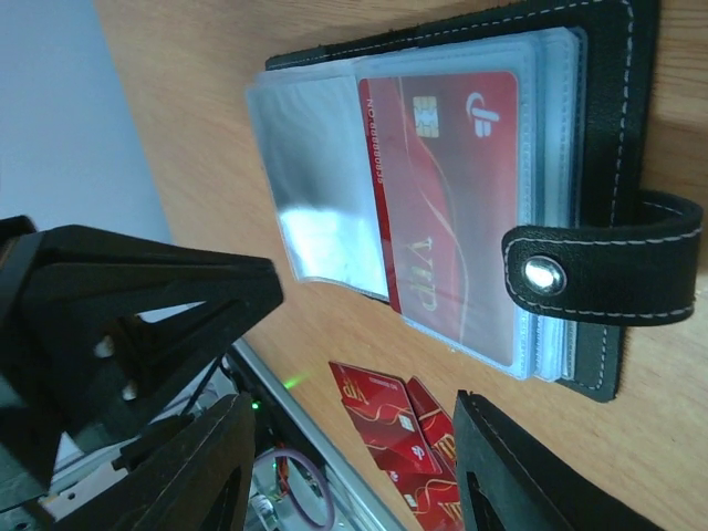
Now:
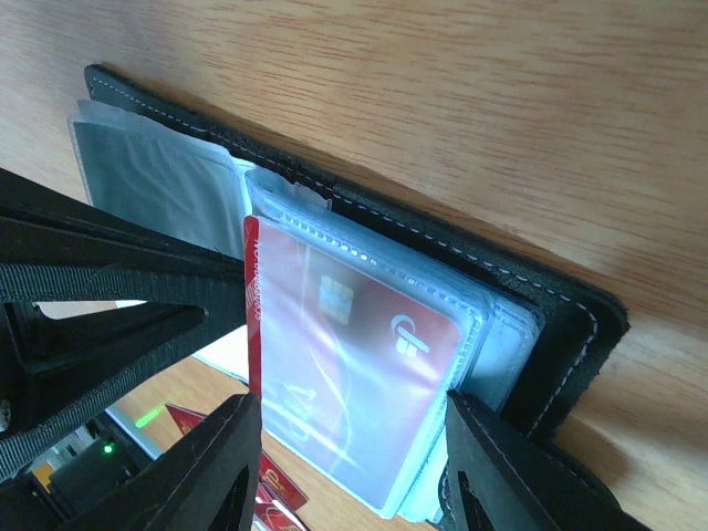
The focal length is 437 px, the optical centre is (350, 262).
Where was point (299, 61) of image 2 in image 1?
out of view
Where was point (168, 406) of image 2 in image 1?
[332, 363]
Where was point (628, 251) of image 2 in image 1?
out of view
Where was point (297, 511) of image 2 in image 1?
hidden
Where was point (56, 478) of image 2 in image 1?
hidden
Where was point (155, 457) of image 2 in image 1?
[297, 421]
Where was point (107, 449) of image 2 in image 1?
[255, 406]
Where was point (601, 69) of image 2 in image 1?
out of view
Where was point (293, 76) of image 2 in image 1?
out of view
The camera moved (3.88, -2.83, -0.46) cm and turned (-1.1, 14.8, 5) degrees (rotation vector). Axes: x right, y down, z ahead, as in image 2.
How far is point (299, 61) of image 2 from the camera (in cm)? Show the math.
Match in image 1: out of view, so can't triangulate
Estimated depth ≈ 8.5 cm
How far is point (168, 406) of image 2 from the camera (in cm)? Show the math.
Match in image 1: (332, 363)
Lens distortion: small
With the camera's turn undone = (332, 363) rotated by (1.1, -14.8, -5) degrees = (225, 365)
Disparity in x = 225 - 168 = 57 px
Pixels from centre = 225 - 350 = -125 px
Depth = (focal length × move right - pixels from centre × move ahead) / disparity = (437 × 3.88 - (-125) × (-0.46)) / 57 = (1695.56 - 57.5) / 57 = 1638.06 / 57 = 28.7 cm
